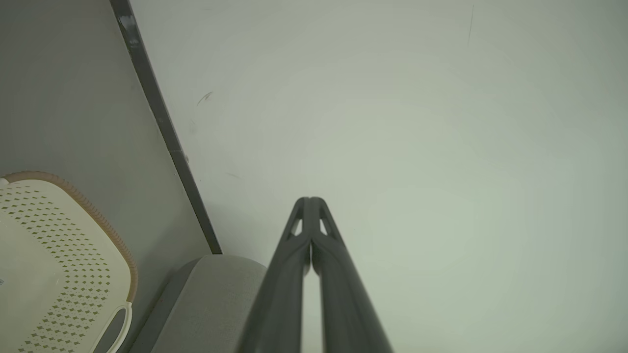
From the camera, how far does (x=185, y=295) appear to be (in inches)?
26.79

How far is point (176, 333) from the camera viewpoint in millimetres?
603

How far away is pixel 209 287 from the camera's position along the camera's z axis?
663 mm

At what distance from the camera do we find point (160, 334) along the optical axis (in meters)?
0.60

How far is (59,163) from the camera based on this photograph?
1.504 feet

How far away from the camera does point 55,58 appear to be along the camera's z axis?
0.43 m

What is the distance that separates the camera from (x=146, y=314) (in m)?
0.68
